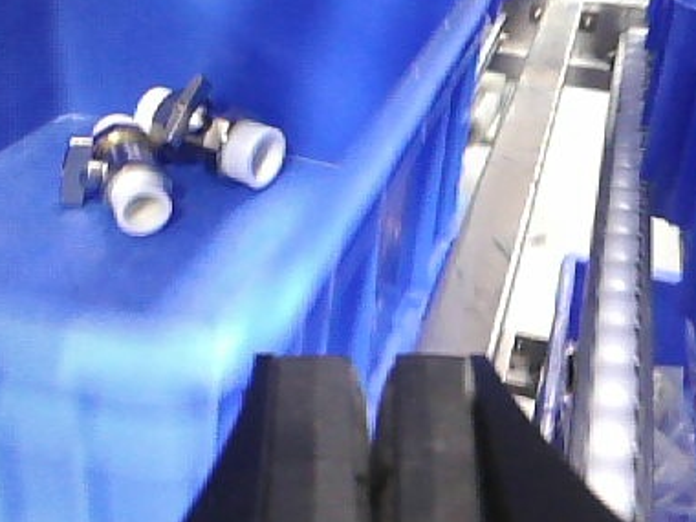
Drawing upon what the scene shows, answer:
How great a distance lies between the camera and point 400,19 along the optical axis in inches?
22.83

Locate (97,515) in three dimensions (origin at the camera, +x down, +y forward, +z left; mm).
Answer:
(68, 253, 67)

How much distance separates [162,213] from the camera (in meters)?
0.548

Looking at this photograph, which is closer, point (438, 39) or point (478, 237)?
point (438, 39)

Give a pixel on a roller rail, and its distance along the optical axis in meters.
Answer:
[621,295], 0.556 meters

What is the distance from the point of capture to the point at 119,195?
53.6 centimetres

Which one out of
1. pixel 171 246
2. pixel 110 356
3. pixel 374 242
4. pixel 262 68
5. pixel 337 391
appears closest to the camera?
pixel 337 391

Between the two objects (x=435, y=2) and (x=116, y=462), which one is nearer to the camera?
(x=116, y=462)

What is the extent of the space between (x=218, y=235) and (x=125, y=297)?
0.075 meters

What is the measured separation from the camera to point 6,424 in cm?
24.2

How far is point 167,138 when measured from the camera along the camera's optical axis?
1.904 ft

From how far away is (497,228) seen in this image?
1.854ft

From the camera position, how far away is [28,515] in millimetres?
262

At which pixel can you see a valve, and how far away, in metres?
[130, 156], 0.556 metres

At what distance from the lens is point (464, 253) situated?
53.9 cm

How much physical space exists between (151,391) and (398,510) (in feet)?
0.461

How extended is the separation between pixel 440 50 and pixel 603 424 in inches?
8.10

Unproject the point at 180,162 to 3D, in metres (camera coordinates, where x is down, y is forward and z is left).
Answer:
(-0.067, 0.607, 0.112)

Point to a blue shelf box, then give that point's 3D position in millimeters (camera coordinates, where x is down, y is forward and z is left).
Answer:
[374, 178], at (-29, 318, -9)

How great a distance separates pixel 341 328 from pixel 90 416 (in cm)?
11.6
